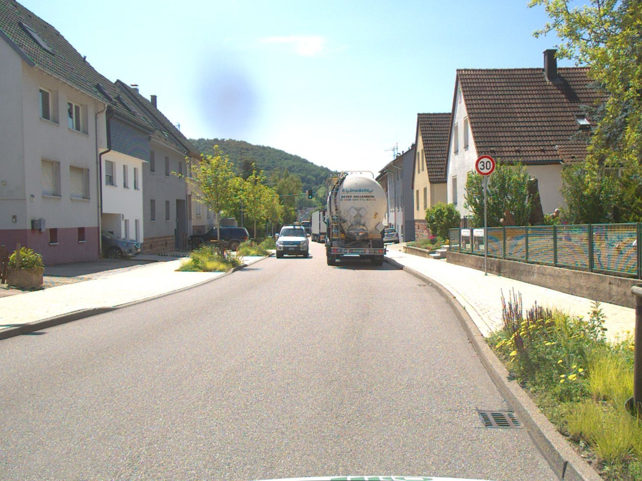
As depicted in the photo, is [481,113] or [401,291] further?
[481,113]

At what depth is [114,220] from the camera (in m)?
33.9

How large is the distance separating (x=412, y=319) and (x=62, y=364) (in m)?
5.85

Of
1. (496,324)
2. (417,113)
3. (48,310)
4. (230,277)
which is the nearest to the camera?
(496,324)

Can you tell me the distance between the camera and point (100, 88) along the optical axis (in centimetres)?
3204

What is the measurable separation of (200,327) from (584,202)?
19648 millimetres

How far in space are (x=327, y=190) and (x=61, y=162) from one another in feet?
34.8

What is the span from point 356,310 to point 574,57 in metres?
8.39

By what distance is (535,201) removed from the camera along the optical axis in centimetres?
2576

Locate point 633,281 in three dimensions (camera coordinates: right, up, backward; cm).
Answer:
(529, -65, -1075)

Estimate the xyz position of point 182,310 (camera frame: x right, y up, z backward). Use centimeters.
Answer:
(-263, -126, -1245)

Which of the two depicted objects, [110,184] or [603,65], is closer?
[603,65]

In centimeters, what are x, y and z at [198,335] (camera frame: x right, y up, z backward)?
(-178, -132, -954)

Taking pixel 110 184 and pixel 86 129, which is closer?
pixel 86 129

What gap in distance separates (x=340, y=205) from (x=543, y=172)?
36.0 ft

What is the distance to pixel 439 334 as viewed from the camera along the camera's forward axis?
9753mm

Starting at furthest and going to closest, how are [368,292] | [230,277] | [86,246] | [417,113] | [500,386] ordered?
1. [417,113]
2. [86,246]
3. [230,277]
4. [368,292]
5. [500,386]

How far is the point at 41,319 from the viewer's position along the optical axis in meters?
10.4

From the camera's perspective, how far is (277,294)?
51.2 ft

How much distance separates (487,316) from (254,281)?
9903mm

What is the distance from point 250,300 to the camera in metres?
14.0

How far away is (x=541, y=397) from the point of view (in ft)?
18.1

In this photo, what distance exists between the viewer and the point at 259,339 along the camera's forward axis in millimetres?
9144
